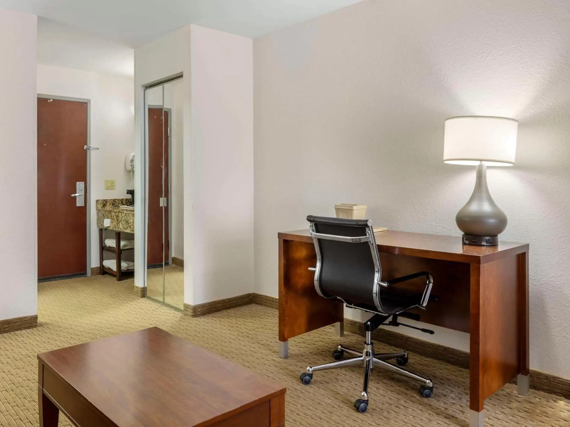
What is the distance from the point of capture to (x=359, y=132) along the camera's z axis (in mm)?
3198

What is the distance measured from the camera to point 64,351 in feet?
6.09

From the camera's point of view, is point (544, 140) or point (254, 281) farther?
point (254, 281)

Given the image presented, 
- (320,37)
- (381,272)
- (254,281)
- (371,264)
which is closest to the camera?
(371,264)

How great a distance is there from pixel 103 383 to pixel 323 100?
2.47 metres

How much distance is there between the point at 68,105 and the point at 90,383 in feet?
13.3

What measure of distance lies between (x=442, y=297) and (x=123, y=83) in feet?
13.8

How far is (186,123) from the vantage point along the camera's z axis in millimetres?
3678

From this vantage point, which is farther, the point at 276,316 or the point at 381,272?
the point at 276,316

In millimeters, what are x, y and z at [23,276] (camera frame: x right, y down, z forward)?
(-1856, 446, 3322)

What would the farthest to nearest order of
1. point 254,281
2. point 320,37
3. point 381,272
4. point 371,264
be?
point 254,281
point 320,37
point 381,272
point 371,264

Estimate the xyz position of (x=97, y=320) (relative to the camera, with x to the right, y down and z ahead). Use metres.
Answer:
(-1.42, 0.81, 3.55)

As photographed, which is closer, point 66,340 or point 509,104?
point 509,104

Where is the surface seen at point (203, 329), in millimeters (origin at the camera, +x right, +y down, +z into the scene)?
(-583, 828, 3368)

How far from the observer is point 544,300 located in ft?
7.93

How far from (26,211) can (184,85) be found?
1.48 meters

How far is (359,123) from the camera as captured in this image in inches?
126

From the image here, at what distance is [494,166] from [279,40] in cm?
199

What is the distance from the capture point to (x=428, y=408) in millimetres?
2225

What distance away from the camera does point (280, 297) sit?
110 inches

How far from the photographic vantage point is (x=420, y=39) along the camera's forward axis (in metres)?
2.84

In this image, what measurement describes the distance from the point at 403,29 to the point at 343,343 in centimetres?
200

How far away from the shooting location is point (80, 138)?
4.97 m
